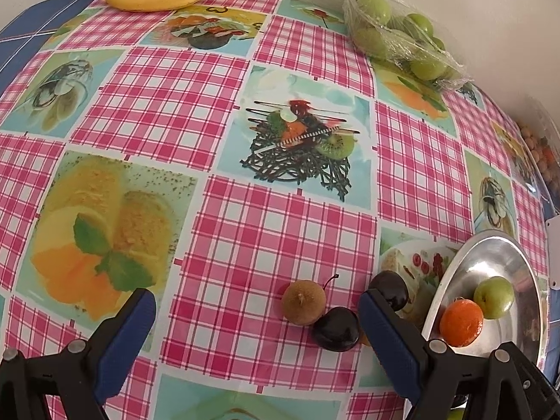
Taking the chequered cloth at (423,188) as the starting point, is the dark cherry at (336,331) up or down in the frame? down
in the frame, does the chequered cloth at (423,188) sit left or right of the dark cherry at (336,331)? right
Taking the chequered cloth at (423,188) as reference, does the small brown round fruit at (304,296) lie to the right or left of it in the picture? left
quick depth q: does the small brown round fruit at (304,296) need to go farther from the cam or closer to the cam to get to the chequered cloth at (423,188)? farther
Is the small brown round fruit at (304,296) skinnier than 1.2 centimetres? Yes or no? no
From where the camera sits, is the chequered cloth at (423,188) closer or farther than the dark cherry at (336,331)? farther
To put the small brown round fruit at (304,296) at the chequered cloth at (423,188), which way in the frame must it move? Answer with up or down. up
